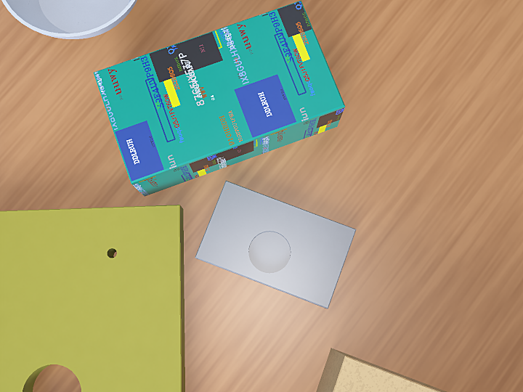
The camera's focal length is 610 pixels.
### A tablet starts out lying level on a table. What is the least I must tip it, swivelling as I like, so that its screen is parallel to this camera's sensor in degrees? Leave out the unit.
11

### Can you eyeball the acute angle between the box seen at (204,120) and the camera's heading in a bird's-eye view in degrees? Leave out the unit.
71

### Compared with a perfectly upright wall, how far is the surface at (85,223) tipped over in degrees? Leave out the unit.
90

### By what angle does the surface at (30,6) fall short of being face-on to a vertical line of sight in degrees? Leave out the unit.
61

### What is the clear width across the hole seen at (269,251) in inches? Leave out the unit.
0.9

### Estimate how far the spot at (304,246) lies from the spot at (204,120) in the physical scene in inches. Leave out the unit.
3.5

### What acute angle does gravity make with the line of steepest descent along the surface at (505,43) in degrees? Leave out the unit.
90

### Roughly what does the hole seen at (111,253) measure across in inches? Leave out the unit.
0.2

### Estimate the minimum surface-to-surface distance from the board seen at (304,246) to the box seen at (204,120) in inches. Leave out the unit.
0.4

